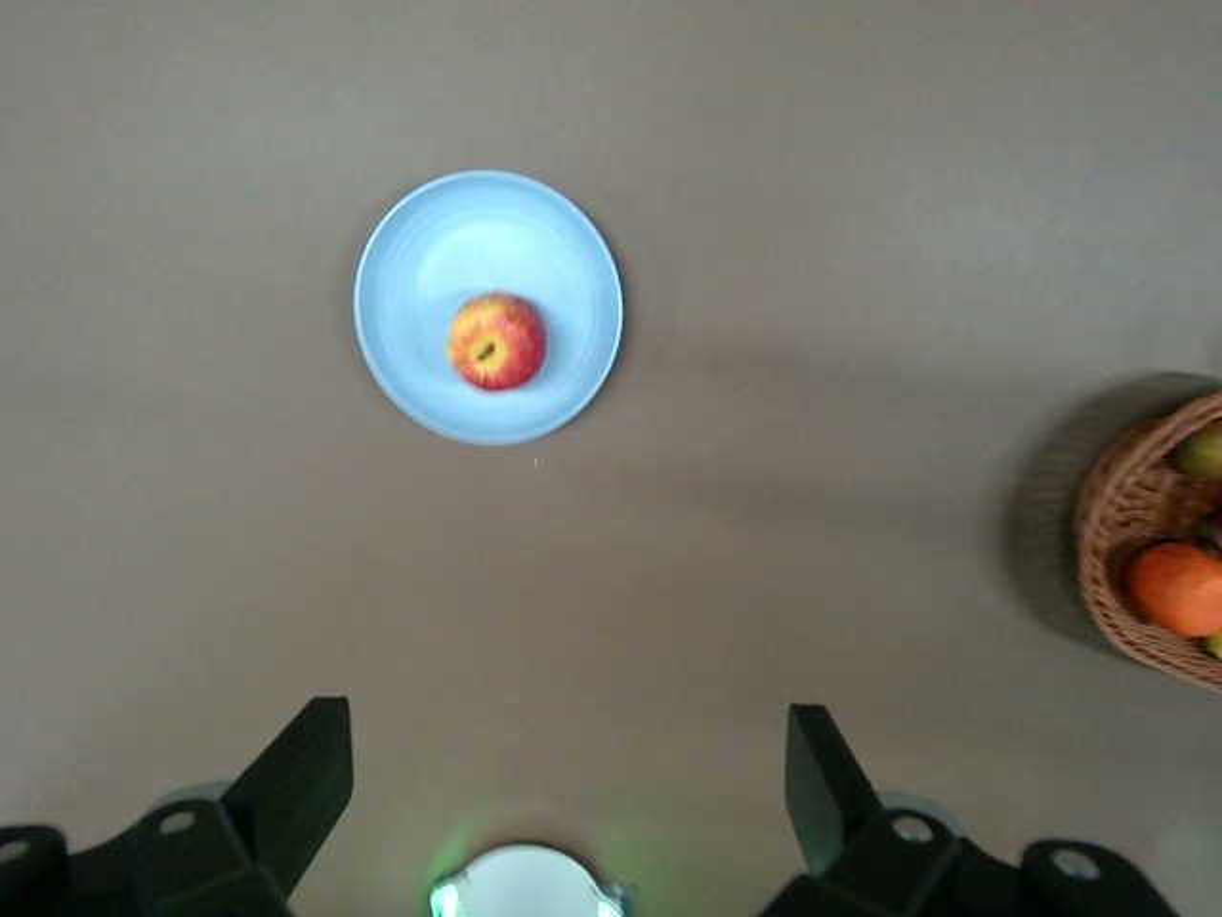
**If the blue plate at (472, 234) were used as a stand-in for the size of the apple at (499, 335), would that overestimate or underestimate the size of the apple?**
overestimate

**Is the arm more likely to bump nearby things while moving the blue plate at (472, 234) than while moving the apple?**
yes

